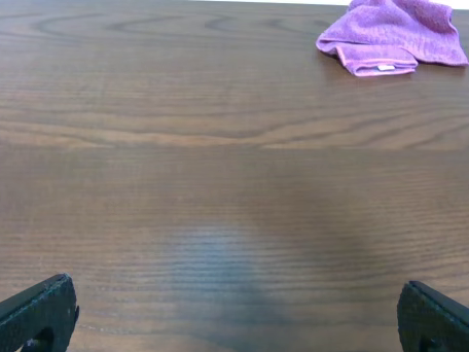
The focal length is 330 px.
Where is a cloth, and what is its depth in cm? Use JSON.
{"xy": [389, 32], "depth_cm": 43.0}
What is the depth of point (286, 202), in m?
0.279
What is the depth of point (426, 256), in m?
0.251
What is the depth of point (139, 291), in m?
0.224
